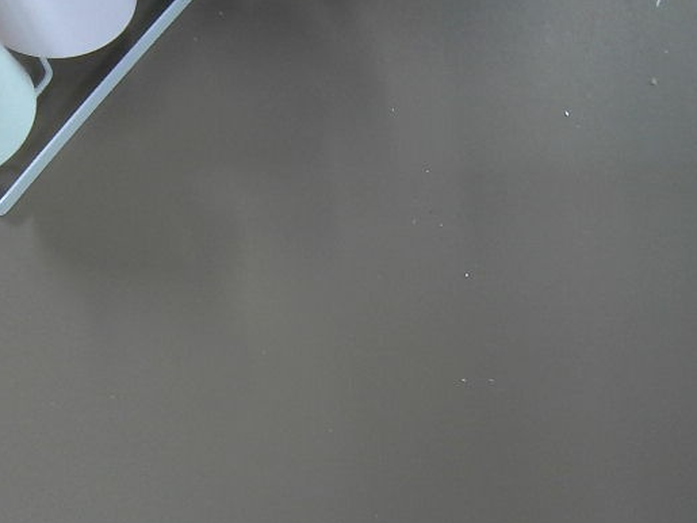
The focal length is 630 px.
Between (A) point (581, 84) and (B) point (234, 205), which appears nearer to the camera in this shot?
(B) point (234, 205)

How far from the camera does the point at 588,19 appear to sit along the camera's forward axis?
437 millimetres

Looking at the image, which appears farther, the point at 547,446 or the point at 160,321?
the point at 547,446

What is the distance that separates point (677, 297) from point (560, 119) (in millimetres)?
140

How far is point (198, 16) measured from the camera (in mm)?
395

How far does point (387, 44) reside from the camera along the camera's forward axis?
16.23 inches

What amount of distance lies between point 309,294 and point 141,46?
182mm

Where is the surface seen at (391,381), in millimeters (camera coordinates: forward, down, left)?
(383, 73, -26)

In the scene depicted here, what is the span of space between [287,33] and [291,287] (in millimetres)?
163

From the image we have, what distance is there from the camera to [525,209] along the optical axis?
1.350ft

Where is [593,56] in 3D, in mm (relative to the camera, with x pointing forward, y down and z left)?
(434, -139, -166)

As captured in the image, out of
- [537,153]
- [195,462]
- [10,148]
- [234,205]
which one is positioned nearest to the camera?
[10,148]

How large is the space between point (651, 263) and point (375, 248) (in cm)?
18.5

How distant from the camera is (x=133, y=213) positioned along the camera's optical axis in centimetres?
37.3

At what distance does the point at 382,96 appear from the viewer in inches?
16.02

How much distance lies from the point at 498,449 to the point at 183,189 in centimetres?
25.0

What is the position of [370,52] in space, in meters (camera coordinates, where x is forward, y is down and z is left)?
(0.410, -0.135, -0.014)

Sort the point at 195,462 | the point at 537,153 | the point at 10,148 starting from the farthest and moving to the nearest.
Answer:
the point at 537,153, the point at 195,462, the point at 10,148

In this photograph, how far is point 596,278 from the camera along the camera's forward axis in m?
0.412

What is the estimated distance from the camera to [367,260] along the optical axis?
1.283 ft

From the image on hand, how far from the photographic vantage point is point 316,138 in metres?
0.396

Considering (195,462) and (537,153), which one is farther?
(537,153)

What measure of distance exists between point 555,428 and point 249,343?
0.197 m
